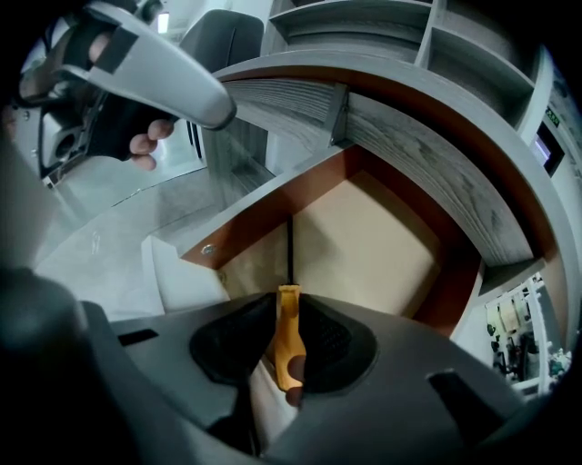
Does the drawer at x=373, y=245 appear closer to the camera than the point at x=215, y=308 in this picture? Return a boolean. False
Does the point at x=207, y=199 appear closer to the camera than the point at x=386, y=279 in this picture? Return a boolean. False
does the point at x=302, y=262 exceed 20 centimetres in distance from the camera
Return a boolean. False
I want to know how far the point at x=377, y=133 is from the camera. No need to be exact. 9 centimetres.
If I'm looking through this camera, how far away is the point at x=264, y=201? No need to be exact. 11 centimetres.
